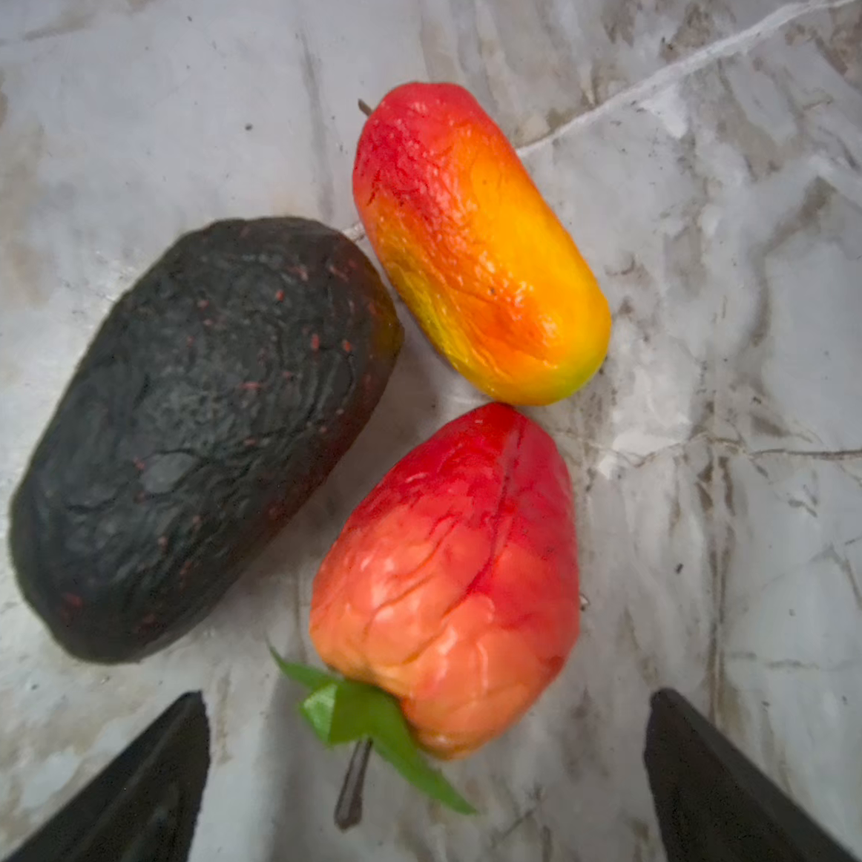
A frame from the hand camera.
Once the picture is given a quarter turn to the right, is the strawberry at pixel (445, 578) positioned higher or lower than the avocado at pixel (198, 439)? lower
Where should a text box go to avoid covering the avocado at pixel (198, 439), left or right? right
